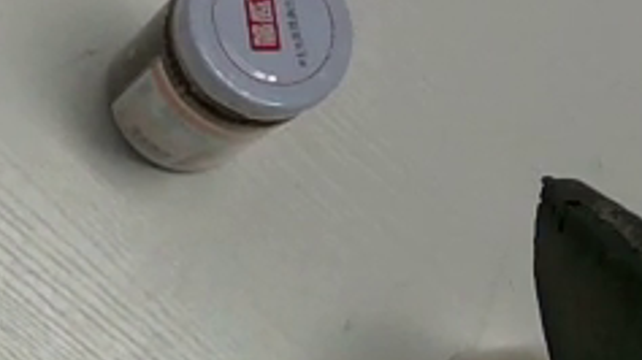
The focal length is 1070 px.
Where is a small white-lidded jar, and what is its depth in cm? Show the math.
Position in the image: (247, 44)
Edge pixels: (171, 0), (288, 117)
Size in pixels = √((288 − 171)² + (117 − 0)²) = 165 px
Real size ≈ 5.4 cm
Depth = focal length × real size ÷ size in pixels = 1070 × 5.4 ÷ 165 = 35.0 cm
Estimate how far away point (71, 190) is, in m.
0.409
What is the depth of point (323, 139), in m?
0.462
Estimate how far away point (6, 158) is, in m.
0.402
